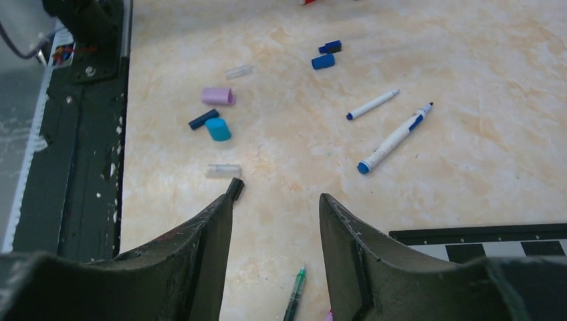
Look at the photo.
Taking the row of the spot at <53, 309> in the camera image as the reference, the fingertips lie above it.
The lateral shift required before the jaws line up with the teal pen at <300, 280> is 21 millimetres to the right.
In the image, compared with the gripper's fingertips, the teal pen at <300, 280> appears lower.
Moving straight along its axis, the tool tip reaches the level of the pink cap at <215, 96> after 238 millimetres.
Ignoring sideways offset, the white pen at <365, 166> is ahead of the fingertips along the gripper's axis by 131 millimetres.
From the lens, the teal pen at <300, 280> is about 287 millimetres away.
